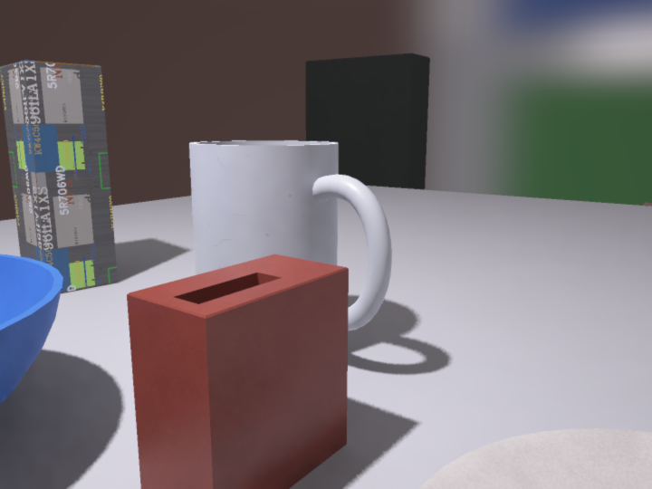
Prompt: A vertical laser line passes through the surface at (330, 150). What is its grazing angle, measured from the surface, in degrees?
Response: 0

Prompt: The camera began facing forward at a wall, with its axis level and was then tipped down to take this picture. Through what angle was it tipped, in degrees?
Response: 12

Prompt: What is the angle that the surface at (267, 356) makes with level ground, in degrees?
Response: 90

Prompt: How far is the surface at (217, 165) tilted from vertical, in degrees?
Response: 0

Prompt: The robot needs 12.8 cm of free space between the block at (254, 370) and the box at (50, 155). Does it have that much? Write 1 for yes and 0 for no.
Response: 1

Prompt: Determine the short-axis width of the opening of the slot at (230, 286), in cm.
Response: 1.0

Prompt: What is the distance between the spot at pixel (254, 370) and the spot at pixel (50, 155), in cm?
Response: 26.4

